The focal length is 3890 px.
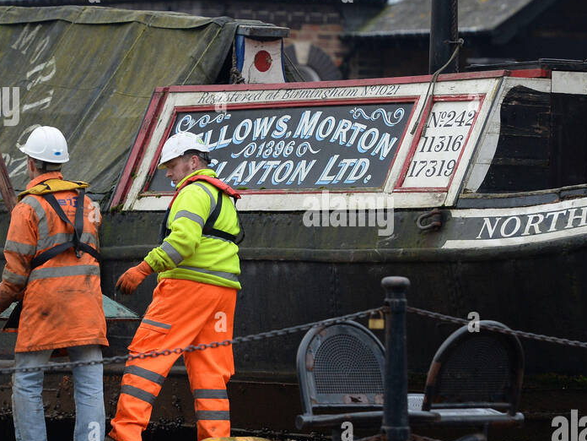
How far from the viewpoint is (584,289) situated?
67.5 feet

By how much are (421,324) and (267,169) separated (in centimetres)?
221

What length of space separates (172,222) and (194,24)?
4.98 metres

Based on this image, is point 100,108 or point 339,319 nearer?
point 339,319

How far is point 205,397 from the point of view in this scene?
2077cm

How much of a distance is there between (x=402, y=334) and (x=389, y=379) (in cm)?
18

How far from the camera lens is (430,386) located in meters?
16.5

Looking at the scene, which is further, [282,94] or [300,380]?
[282,94]

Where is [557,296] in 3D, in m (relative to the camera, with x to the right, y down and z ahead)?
(1.40, 0.41, 20.68)

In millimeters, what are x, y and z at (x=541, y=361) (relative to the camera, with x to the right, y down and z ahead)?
(1346, 764, 21118)

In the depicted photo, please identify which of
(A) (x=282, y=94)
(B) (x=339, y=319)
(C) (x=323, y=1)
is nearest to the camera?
(B) (x=339, y=319)

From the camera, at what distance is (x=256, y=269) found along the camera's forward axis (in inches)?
893

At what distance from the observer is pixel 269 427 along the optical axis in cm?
2273

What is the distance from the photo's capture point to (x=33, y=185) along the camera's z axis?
20101 mm

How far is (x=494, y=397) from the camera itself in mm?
16999

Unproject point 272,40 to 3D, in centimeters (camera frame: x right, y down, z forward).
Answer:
(-14, -117, 2545)

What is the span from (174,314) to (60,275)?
3.83 ft

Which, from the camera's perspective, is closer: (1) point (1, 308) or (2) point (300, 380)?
(2) point (300, 380)

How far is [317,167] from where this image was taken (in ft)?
74.9

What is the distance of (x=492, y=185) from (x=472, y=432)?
207 cm

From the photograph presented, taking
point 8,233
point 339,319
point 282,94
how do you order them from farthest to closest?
1. point 282,94
2. point 8,233
3. point 339,319

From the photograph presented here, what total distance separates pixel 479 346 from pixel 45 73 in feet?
33.5

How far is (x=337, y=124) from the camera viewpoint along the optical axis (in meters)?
23.1
